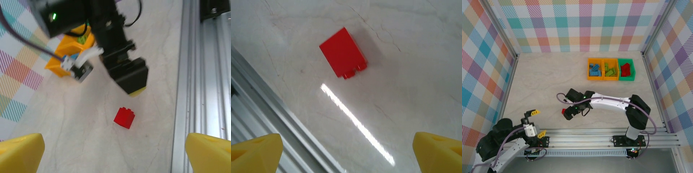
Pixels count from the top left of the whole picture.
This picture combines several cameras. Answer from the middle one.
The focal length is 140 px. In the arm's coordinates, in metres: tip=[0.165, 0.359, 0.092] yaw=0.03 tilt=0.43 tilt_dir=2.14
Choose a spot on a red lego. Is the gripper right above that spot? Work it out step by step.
Red lego: pixel (343, 53)
Where the gripper would land: (362, 110)
Error right in the picture ≈ -0.014 m
Error up in the picture ≈ 0.063 m
Picture right, in the arm's axes = (cos(yaw), sin(yaw)) = (cos(0.03), sin(0.03)) = (1.000, 0.030)
Picture up, in the arm's axes = (-sin(yaw), cos(yaw)) = (-0.030, 1.000)
Move = error right × picture right + error up × picture up = -0.014 × (1.000, 0.030) + 0.063 × (-0.030, 1.000) = (-0.016, 0.063) m
Target = tip + move = (0.165, 0.359) + (-0.016, 0.063) = (0.149, 0.422) m
Distance to move = √((-0.016)² + 0.063²) = 0.065 m
Lined up (within 0.02 m)? 0.065 ≥ 0.02, so no
